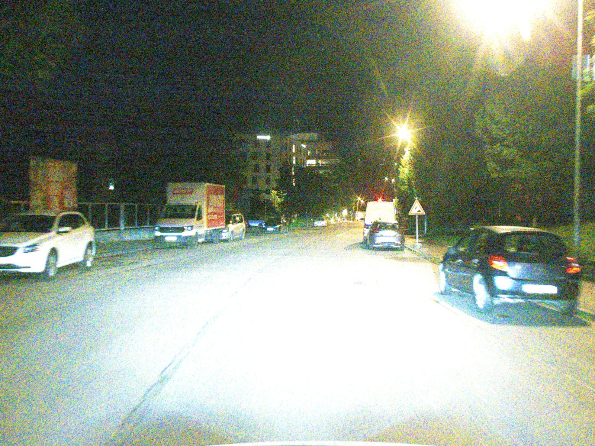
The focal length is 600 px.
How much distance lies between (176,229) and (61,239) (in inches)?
539

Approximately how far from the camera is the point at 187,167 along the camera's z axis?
37.7m

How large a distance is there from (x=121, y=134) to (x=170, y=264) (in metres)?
24.1

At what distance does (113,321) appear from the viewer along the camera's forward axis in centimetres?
919

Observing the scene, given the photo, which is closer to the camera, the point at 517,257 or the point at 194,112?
the point at 517,257

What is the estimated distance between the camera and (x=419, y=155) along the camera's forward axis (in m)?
39.3

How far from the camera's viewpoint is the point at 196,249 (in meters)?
28.3

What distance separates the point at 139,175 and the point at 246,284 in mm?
25170

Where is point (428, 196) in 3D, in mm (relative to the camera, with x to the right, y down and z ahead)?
(8523, -1657, 39143)

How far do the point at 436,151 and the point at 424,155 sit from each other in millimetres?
932

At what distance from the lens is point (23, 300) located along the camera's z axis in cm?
1128

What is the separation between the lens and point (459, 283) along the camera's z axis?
40.2 ft

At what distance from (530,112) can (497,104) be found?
117 inches

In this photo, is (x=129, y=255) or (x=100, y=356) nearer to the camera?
(x=100, y=356)

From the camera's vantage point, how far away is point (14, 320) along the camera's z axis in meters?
9.20

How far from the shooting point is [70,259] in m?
15.8

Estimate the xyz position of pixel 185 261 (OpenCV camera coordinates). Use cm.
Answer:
(-404, 130, 2156)

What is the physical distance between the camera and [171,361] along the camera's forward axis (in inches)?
260

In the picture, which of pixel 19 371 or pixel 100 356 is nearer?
pixel 19 371

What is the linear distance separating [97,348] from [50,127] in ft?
104

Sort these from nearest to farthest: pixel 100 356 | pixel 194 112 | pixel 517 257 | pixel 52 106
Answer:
pixel 100 356
pixel 517 257
pixel 52 106
pixel 194 112

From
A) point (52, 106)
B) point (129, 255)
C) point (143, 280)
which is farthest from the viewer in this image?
point (52, 106)

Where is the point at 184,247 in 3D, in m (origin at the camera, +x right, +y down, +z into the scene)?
(-5.63, 1.17, 29.89)
